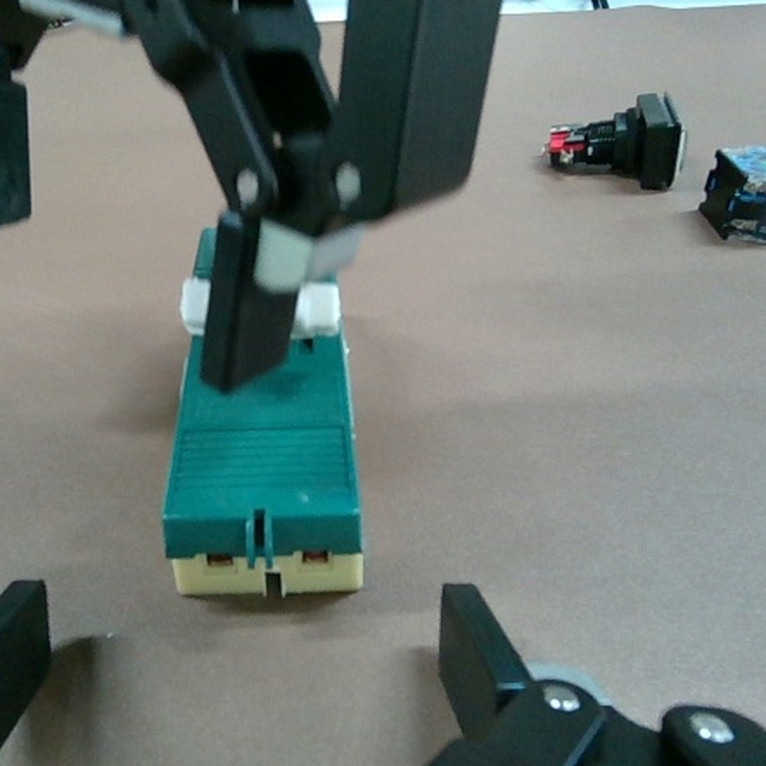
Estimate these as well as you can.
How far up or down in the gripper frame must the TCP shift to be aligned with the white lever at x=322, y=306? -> Up 0.077 m.
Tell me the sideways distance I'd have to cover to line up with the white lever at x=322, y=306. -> Right 0.020 m.
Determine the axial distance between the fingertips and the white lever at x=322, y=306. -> 0.017 m.
